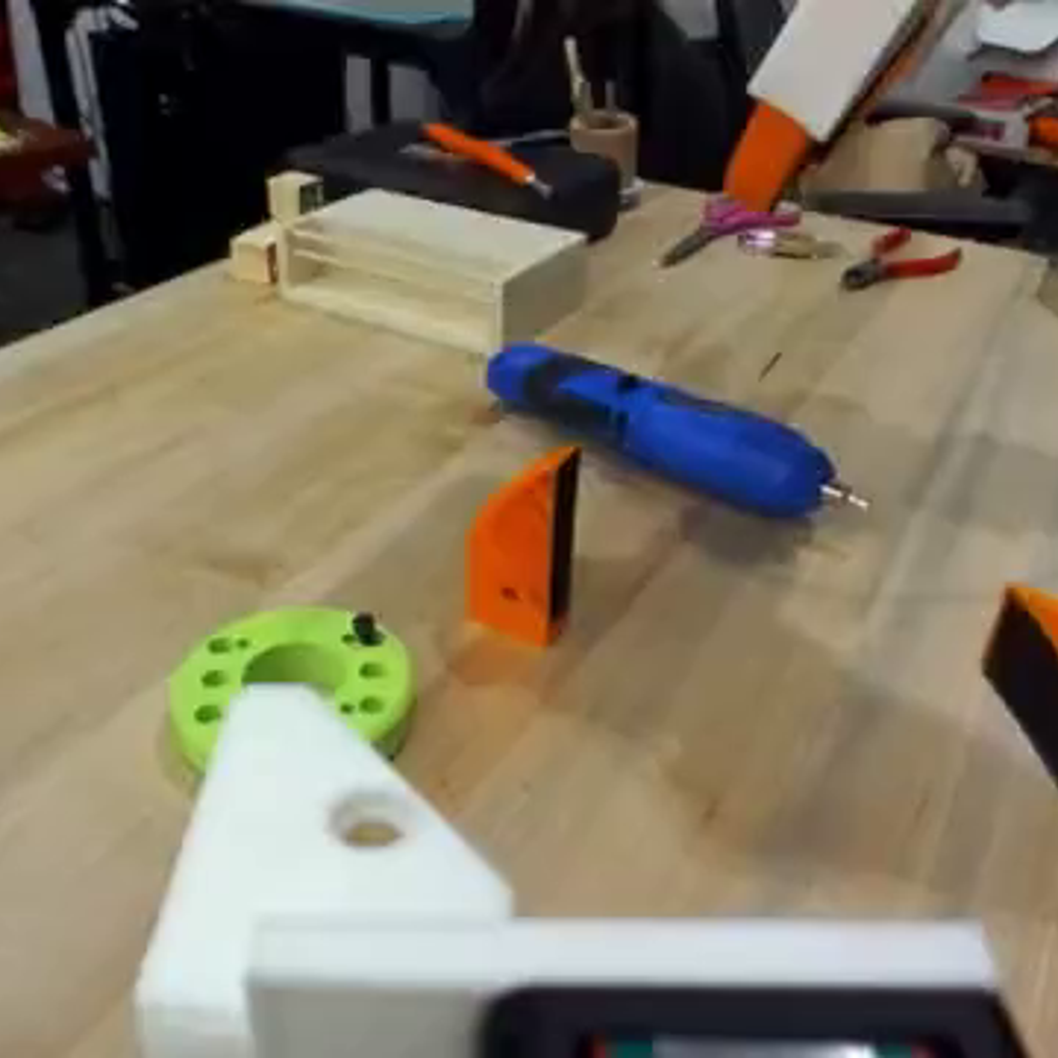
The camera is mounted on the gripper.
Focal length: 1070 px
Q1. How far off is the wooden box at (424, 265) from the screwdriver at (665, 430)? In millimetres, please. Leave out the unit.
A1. 241

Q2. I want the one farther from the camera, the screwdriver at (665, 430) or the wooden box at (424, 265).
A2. wooden box

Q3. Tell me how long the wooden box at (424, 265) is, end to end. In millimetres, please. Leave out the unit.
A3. 212

